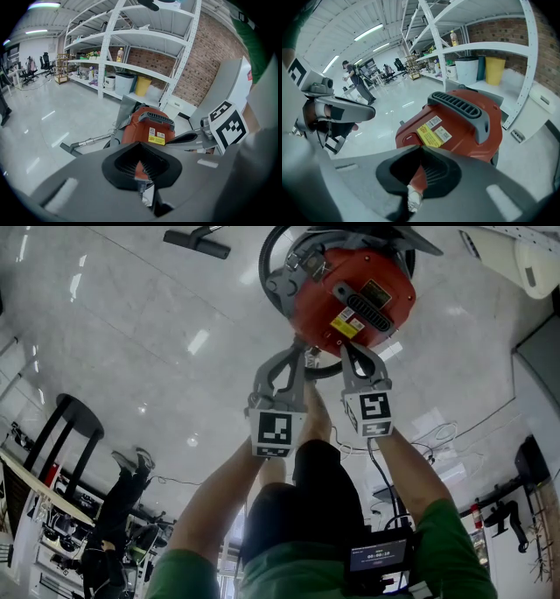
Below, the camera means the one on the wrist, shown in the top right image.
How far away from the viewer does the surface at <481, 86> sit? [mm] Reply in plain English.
Along the camera's viewing axis, the surface at <481, 86> is 563 mm out.
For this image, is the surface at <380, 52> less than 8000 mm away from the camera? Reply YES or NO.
YES
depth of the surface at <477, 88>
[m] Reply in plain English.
Along the camera's viewing axis, the surface at <477, 88> is 0.564 m out.
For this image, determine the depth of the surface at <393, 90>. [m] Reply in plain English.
From the lens, the surface at <393, 90> is about 2.089 m away.
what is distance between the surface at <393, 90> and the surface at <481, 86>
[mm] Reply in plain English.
The surface at <393, 90> and the surface at <481, 86> sit about 2190 mm from each other.
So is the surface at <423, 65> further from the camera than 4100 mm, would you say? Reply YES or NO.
NO
